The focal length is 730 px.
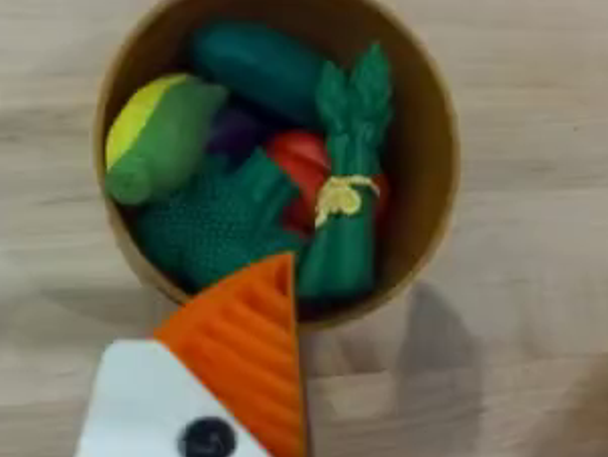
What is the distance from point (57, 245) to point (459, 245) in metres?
0.17

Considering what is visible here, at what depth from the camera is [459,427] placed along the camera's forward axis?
1.106 ft

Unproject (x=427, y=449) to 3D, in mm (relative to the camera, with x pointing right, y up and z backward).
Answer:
(57, -102, -333)

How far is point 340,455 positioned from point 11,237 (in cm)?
16.5

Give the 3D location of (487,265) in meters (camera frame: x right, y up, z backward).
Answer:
(0.082, -0.017, -0.329)

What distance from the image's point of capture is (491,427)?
0.34m

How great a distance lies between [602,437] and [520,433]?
0.05 meters

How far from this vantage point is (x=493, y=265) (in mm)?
330

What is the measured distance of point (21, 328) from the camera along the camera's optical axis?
27.2 centimetres

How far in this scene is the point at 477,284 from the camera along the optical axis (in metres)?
0.33

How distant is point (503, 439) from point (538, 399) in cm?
2.5

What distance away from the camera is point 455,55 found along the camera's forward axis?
31.1cm

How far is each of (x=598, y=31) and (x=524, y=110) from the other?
1.88 inches

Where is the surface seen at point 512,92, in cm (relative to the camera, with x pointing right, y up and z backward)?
(8.8, 5.8, -32.0)

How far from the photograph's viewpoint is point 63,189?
27.1cm

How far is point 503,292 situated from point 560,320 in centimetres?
3.5

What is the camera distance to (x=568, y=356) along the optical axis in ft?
1.15

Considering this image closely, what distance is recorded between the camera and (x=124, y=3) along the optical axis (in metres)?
0.27
